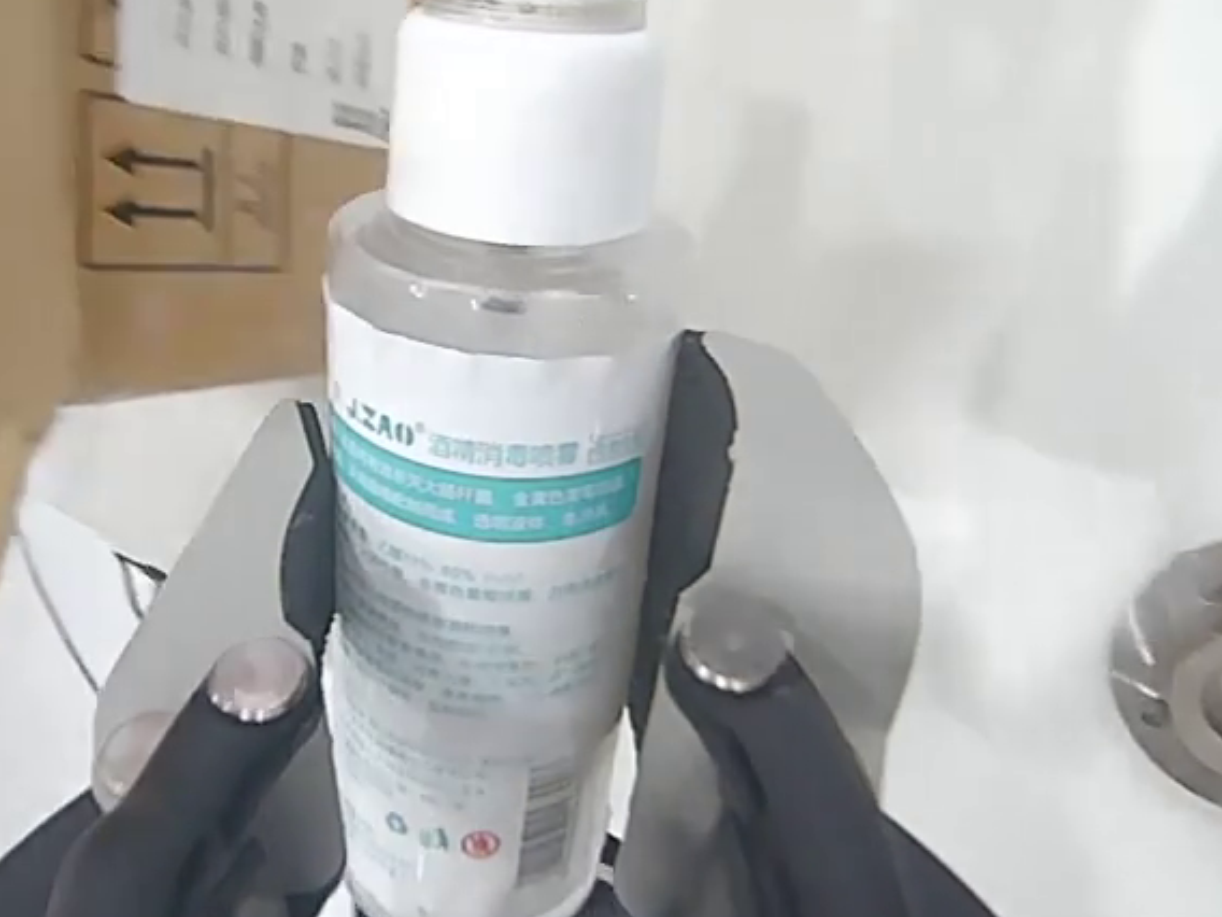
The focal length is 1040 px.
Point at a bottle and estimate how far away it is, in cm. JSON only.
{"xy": [502, 321], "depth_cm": 9.7}
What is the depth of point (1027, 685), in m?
0.235
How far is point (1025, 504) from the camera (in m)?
0.231
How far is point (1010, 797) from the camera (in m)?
0.241
